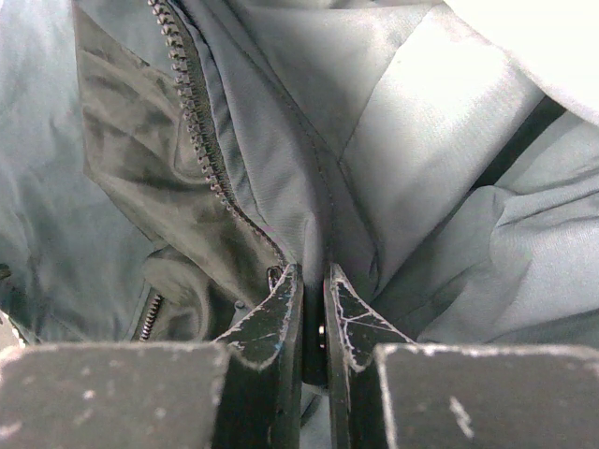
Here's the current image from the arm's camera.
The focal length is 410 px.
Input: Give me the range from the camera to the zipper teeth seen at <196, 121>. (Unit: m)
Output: 0.145 meters.
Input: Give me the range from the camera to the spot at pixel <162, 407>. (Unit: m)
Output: 0.032 meters.
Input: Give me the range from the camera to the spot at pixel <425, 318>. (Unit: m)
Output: 0.160 meters.
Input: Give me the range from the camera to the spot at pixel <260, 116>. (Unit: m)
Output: 0.140 meters.
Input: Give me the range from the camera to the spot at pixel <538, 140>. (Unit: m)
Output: 0.143 meters.
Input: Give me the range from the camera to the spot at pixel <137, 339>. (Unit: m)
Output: 0.271 meters.
